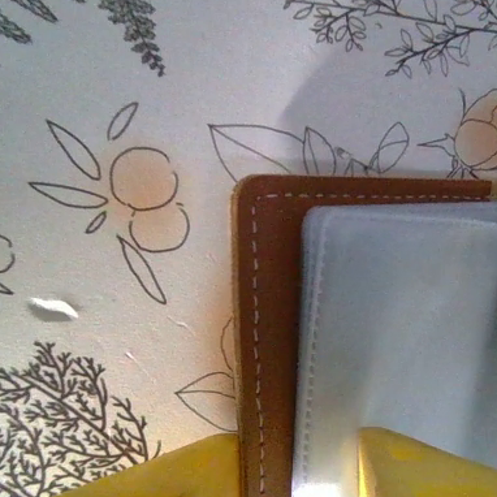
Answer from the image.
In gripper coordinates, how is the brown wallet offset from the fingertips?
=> 0.005 meters left, 0.043 meters up, 0.015 meters forward
